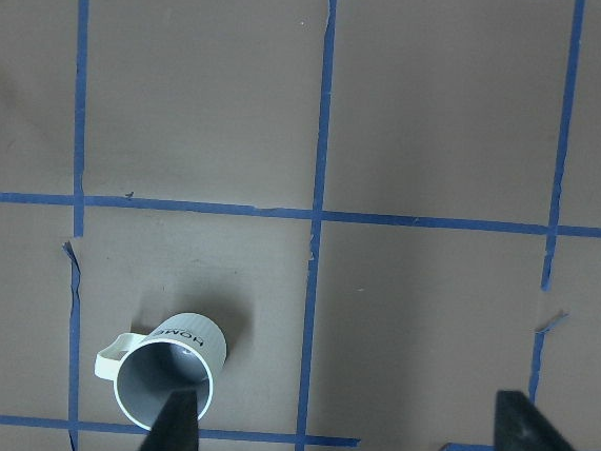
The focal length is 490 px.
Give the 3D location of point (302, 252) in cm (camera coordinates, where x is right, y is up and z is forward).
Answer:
(0.2, -2.8, 50.0)

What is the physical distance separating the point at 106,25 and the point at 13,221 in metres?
0.218

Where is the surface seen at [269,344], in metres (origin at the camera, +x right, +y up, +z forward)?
(-0.032, -0.124, 0.509)

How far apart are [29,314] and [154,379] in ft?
0.502

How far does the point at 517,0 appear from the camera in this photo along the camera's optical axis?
476 millimetres

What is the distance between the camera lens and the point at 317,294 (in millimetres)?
504

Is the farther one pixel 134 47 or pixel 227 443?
pixel 227 443

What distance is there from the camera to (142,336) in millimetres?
502

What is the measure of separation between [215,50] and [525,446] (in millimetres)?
447

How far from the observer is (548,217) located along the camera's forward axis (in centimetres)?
49.6

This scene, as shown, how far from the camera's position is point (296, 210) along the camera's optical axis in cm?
49.6

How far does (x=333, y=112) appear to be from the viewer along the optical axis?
487mm

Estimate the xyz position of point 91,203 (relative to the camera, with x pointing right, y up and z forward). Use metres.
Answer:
(-0.212, 0.022, 0.496)

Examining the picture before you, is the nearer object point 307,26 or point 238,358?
point 307,26

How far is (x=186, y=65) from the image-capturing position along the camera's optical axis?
48.3 centimetres

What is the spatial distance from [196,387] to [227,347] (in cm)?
5.0

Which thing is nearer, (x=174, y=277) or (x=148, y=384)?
(x=148, y=384)

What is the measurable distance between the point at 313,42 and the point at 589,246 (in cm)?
34.9

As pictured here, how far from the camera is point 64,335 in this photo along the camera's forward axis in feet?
1.668

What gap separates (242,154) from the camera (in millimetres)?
491

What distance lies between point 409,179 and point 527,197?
122 millimetres
